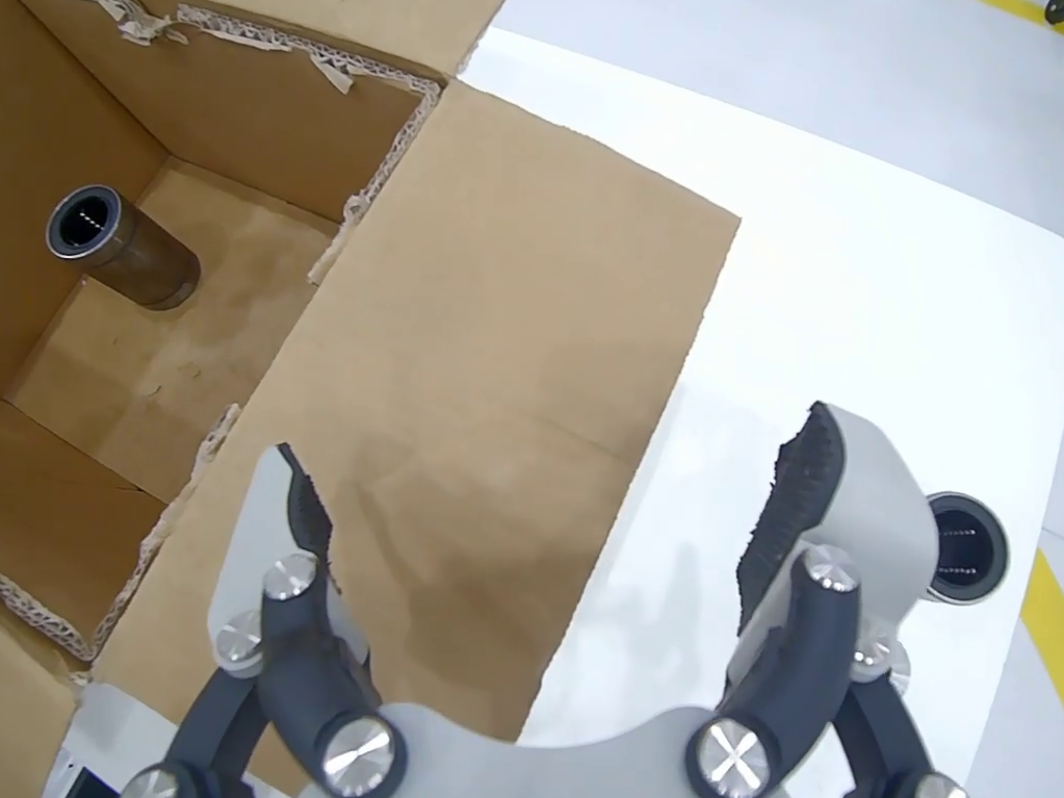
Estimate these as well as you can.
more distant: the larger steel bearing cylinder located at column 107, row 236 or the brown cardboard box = the larger steel bearing cylinder
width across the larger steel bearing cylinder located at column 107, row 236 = 4.9 centimetres
